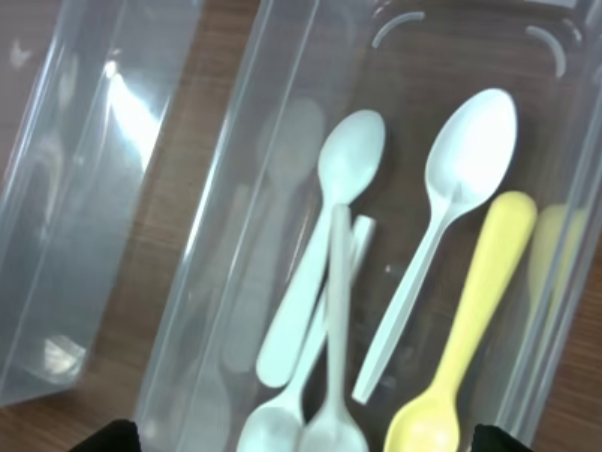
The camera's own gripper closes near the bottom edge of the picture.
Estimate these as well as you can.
Prompt: Are my fingertips within 3 inches of the yellow spoon at pixel <423, 431>? Format: JSON
Response: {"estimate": false}

Prompt: How far are the fingers' ends from the white spoon handle at pixel <387, 337> (inches)? Format: JSON
Response: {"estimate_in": 6.6}

